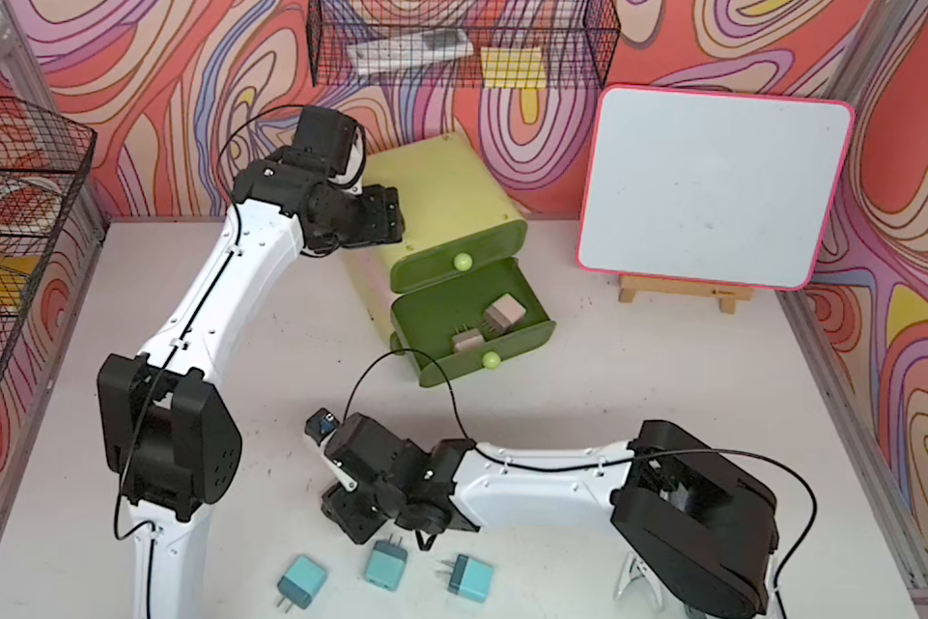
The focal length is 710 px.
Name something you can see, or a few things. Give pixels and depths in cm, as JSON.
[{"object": "teal plug three", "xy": [471, 577], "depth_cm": 83.6}, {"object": "yellow sponge in back basket", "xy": [525, 61], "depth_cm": 91.9}, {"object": "teal plug one", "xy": [302, 579], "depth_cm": 83.1}, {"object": "grey box in back basket", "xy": [398, 53], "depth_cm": 90.8}, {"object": "pink framed whiteboard", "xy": [682, 182], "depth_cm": 102.7}, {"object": "wooden easel stand", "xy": [631, 287], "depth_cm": 109.8}]
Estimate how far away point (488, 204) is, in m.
0.95
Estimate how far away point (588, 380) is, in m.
1.02
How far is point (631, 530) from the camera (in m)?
0.49
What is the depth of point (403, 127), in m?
1.13
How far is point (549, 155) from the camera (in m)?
1.18
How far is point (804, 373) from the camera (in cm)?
103.5
